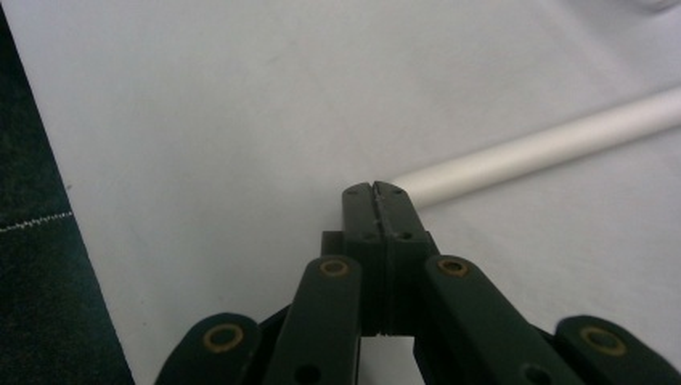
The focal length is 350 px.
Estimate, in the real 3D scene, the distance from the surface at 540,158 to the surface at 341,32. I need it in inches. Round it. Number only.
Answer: 4
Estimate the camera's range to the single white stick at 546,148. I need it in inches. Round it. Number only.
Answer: 5
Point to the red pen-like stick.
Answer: not in frame
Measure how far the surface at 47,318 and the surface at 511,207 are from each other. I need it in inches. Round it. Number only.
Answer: 7
